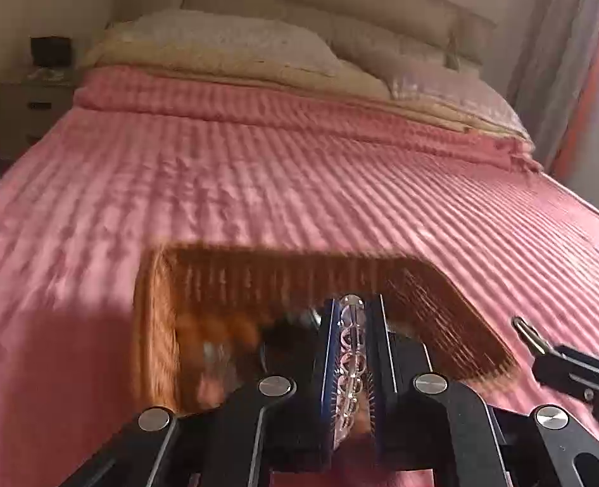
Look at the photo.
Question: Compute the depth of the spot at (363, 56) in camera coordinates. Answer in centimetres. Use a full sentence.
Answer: Along the camera's viewing axis, the spot at (363, 56) is 135.4 cm out.

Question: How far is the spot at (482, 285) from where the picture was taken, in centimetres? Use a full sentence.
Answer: Relative to the camera, the spot at (482, 285) sits at a depth of 48.9 cm.

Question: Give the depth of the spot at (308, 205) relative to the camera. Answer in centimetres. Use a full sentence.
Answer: The z-distance from the camera to the spot at (308, 205) is 58.2 cm.

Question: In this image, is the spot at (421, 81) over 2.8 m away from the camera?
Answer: No.

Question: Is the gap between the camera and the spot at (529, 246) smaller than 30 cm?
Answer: No.

